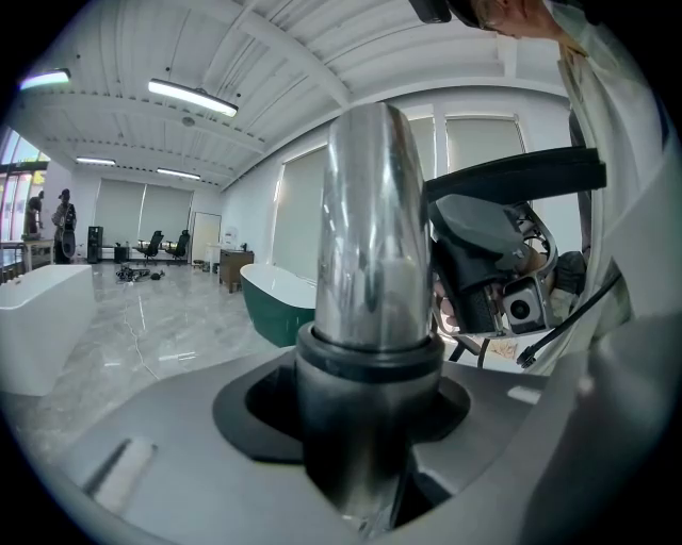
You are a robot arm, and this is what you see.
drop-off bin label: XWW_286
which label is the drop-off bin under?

The drop-off bin label is XWW_286.

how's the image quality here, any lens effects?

Strong fisheye distortion with dark corners

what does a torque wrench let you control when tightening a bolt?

How much torque is applied

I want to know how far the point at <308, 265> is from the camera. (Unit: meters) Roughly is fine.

Around 2.3 m

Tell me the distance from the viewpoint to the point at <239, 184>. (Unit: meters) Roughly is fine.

Around 3.8 m

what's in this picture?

A fisheye view of a bright showroom-like space with bathtubs on a shiny grey floor, office chairs at the back, and a metal cylinder and camera gear up close.

